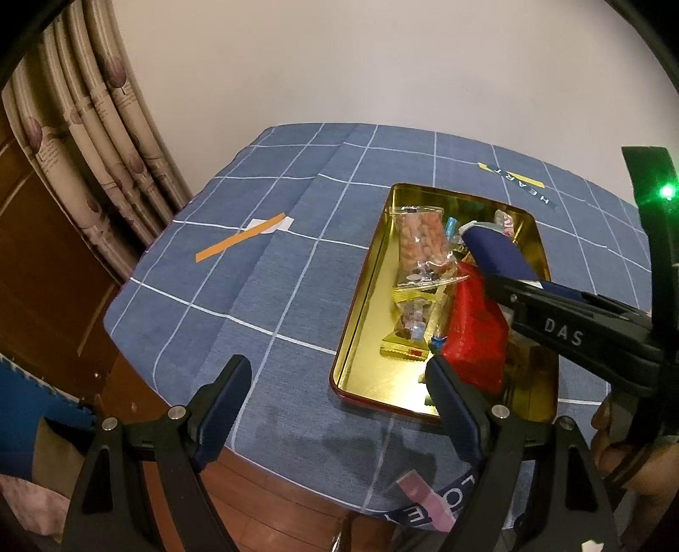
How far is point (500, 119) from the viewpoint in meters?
0.366

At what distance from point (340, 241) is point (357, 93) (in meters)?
0.382

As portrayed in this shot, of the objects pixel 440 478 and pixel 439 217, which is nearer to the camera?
pixel 440 478

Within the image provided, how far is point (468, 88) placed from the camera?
345mm

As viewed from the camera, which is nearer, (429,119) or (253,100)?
(429,119)

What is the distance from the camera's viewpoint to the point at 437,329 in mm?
213

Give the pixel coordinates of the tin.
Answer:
(365, 297)

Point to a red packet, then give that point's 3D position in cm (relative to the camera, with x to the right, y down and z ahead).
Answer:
(475, 327), at (10.6, 3.0, 18.2)

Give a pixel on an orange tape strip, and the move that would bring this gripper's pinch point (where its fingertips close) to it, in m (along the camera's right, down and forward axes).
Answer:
(233, 241), offset (-0.141, -0.098, 0.196)

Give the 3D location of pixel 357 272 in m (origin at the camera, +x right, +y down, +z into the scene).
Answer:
(0.020, -0.017, 0.275)

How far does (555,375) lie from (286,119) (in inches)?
27.05

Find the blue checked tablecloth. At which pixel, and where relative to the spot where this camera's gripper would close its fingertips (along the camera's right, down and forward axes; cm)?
(276, 276), offset (-6.8, -4.8, 14.9)

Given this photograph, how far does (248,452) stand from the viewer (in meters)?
0.187

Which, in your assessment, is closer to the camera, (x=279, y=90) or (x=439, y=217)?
(x=439, y=217)

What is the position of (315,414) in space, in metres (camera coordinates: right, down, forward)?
(-0.019, 0.104, 0.200)

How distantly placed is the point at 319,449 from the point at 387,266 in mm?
190

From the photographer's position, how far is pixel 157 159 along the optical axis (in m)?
0.685

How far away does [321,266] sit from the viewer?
0.283m

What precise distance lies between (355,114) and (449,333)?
0.509 meters

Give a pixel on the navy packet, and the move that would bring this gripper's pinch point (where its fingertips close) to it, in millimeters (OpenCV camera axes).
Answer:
(492,250), offset (119, -64, 46)

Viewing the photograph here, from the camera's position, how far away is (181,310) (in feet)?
0.899

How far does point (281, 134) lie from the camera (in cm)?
51.4
